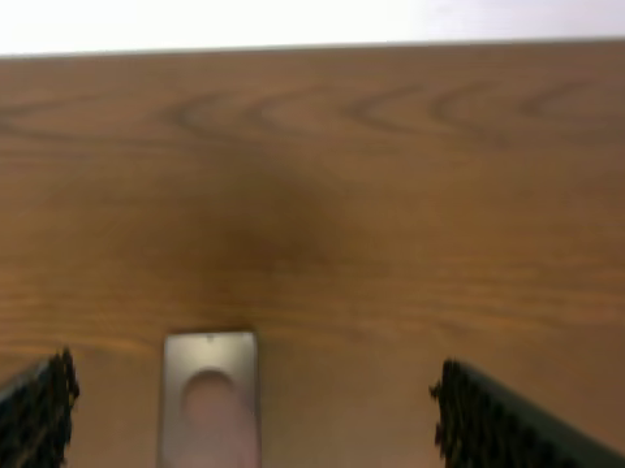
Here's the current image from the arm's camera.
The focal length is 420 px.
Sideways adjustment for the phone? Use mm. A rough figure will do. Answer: My estimate is 44 mm left.
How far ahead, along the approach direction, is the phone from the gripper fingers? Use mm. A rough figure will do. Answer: It's 194 mm.
